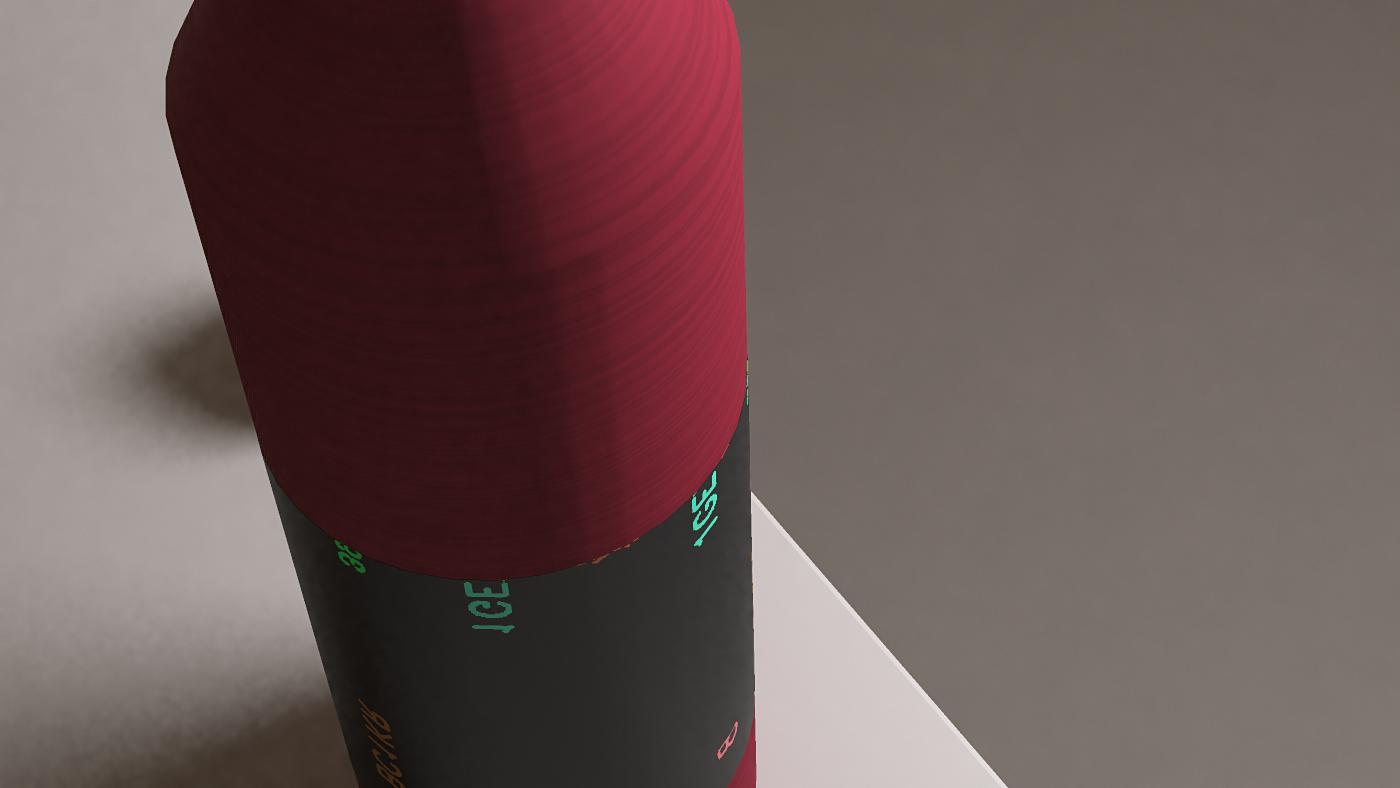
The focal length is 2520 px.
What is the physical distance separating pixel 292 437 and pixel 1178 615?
103.0 centimetres

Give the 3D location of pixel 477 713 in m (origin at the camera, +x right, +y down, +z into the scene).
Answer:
(-0.040, 0.058, 0.458)

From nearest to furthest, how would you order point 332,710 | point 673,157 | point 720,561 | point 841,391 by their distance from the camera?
1. point 673,157
2. point 720,561
3. point 332,710
4. point 841,391

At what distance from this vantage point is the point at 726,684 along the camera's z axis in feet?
1.622

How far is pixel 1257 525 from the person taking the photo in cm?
141.2

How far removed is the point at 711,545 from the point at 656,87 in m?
0.112

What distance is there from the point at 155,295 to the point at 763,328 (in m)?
0.864

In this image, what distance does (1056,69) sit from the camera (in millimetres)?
1626

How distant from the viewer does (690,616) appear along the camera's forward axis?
459 mm

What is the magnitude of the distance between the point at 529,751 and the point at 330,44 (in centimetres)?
16.8

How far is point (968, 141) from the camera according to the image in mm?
1591

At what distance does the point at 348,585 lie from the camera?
0.439m

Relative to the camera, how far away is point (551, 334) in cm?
37.3

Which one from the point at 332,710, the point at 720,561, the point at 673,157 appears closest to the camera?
the point at 673,157

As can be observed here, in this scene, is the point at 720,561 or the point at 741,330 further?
the point at 720,561

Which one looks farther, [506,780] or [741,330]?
[506,780]

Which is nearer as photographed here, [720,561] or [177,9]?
[720,561]

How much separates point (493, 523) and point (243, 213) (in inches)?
2.81

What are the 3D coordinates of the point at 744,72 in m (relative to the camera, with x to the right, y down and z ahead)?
(0.029, -0.208, 1.632)

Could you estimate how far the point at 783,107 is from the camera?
161.3cm

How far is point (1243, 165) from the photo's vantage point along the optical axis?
1.572 meters

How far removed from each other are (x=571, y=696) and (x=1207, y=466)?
103.0 cm

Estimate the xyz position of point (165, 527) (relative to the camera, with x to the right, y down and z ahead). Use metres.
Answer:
(-0.131, 0.033, 0.617)
